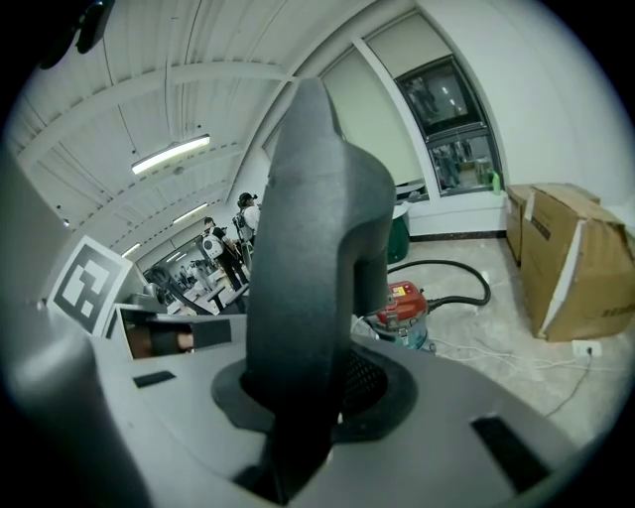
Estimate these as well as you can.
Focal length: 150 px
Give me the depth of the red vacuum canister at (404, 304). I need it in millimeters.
about 584 millimeters
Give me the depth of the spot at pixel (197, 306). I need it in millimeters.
about 830 millimeters
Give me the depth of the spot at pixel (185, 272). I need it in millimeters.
about 4401 millimeters
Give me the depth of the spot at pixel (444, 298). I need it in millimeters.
about 623 millimeters
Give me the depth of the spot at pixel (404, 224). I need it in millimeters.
about 1336 millimeters
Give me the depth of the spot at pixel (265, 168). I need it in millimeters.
about 2751 millimeters
